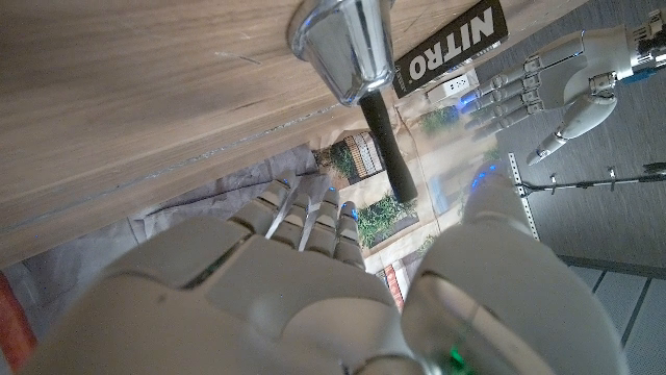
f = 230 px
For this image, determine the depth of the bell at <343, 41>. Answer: The camera sees the bell at <343, 41> at a depth of 12.9 centimeters.
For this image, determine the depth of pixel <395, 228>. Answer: The camera sees pixel <395, 228> at a depth of 73.1 centimeters.
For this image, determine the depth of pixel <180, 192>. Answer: The camera sees pixel <180, 192> at a depth of 48.0 centimeters.
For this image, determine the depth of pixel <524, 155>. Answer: The camera sees pixel <524, 155> at a depth of 179.7 centimeters.
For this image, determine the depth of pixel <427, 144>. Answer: The camera sees pixel <427, 144> at a depth of 80.2 centimeters.
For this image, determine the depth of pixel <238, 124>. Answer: The camera sees pixel <238, 124> at a depth of 25.7 centimeters.
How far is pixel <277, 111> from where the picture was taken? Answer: The camera's distance to pixel <277, 111> comes out to 27.9 centimeters.
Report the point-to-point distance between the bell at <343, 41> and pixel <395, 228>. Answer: The direct distance between the bell at <343, 41> and pixel <395, 228> works out to 65.2 centimeters.
